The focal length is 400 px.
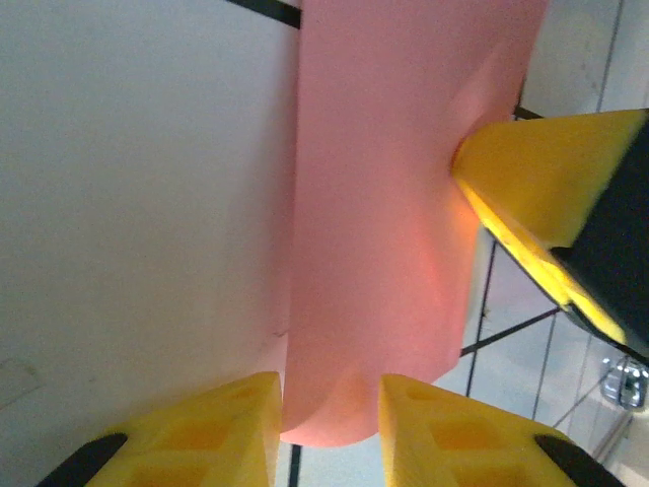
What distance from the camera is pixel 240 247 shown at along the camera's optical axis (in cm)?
8.7

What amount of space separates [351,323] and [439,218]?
4.8 centimetres

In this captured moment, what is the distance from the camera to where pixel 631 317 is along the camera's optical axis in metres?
0.087

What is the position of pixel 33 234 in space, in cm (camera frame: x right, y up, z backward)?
(-4.5, 0.2, -6.2)

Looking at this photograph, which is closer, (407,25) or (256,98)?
(256,98)

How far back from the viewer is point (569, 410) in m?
0.318

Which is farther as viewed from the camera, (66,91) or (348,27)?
(348,27)

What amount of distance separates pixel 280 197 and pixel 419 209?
52 millimetres

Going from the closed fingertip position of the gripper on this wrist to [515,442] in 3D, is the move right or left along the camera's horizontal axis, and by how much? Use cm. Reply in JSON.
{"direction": "right", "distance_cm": 2.9}

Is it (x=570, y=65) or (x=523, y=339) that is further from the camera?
(x=523, y=339)

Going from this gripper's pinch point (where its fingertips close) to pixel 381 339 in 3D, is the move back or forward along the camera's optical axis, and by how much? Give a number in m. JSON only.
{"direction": "forward", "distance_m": 0.033}

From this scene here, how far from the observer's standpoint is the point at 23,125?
58mm

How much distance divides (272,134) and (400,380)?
2.33 inches

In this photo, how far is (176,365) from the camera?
0.271 ft

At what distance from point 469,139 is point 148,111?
0.308 ft

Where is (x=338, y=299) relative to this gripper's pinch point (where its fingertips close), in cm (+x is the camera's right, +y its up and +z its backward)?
(0.3, 1.9, -1.6)

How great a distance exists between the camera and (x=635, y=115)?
0.084 meters

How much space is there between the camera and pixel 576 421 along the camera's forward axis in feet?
1.137

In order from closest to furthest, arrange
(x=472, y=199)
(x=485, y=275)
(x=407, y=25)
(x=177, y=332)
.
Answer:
(x=177, y=332) < (x=407, y=25) < (x=472, y=199) < (x=485, y=275)

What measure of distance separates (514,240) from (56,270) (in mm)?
123

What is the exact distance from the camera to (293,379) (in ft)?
0.341

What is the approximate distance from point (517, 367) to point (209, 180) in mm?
205

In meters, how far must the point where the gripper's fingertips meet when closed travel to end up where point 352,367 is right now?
0.026

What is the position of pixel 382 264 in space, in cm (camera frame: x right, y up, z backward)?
(1.8, -0.5, -11.9)

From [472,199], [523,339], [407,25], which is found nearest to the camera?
[407,25]

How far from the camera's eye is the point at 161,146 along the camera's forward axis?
7.2 centimetres

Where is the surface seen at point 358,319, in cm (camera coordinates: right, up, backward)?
(1.0, -2.1, -11.7)
